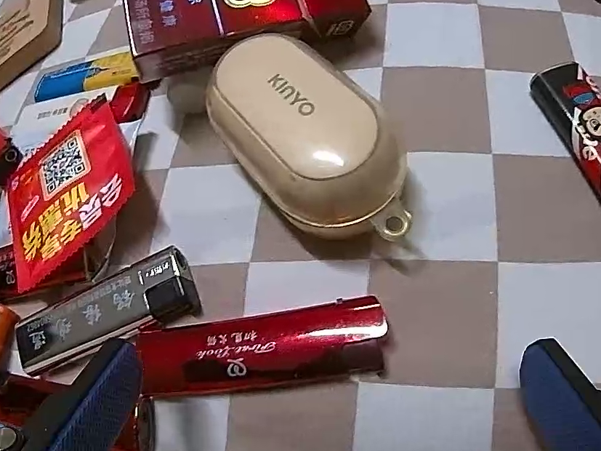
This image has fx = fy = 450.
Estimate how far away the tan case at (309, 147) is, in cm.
12.7
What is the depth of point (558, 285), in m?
0.12
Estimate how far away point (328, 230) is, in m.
0.13
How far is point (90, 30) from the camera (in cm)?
21.4
